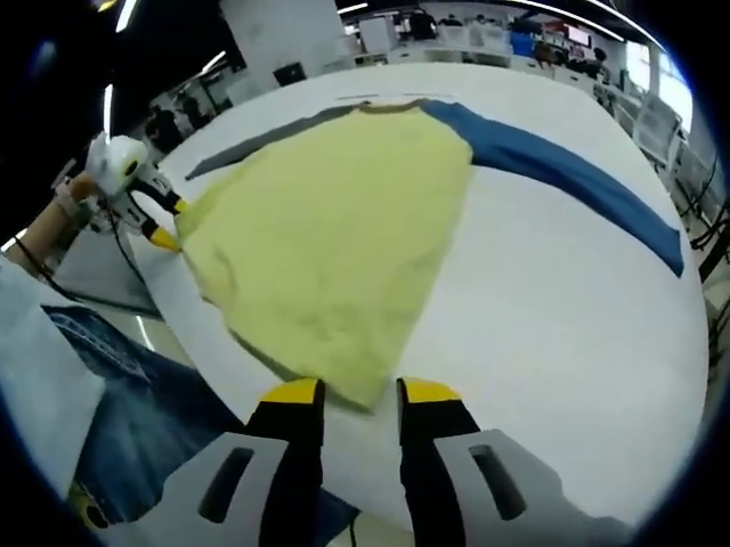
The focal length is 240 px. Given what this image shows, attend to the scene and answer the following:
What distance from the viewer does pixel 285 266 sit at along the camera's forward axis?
18.1 cm

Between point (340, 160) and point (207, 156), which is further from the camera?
point (207, 156)

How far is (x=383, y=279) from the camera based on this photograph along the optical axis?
0.489 feet

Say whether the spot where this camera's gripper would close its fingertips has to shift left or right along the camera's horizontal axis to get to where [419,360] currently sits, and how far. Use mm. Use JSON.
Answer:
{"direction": "right", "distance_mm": 20}

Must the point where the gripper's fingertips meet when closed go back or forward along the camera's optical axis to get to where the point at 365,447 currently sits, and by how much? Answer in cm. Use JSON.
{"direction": "back", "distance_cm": 2.7}

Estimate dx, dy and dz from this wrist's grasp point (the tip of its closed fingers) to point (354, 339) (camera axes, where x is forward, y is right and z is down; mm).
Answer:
(4, -15, -19)

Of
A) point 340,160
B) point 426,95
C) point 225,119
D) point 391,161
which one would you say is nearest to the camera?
point 391,161

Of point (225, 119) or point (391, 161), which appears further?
point (225, 119)

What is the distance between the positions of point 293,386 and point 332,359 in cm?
3.4

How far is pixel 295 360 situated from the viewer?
13.4 centimetres

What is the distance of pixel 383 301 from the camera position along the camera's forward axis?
13.9cm

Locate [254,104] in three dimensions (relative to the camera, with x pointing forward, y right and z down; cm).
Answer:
(96.3, -56.4, -90.7)

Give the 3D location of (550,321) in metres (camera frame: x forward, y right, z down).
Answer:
(0.109, 0.113, 0.029)

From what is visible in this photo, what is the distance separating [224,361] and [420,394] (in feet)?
0.459

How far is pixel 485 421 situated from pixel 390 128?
1.112ft

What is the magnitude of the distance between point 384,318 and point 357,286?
3.0 cm

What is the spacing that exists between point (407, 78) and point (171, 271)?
732mm

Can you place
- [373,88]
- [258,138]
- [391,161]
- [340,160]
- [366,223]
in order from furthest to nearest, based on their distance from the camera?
1. [373,88]
2. [258,138]
3. [340,160]
4. [391,161]
5. [366,223]

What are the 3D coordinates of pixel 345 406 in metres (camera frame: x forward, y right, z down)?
(0.116, -0.008, 0.071)

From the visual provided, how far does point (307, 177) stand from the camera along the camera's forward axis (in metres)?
0.257

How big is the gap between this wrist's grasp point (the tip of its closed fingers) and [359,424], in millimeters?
32

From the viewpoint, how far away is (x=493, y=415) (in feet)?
0.305

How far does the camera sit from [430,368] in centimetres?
11.7

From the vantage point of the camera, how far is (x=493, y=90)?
1.179 feet

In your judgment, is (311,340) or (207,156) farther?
(207,156)

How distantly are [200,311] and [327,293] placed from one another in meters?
0.132

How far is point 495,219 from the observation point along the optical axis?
0.162 metres
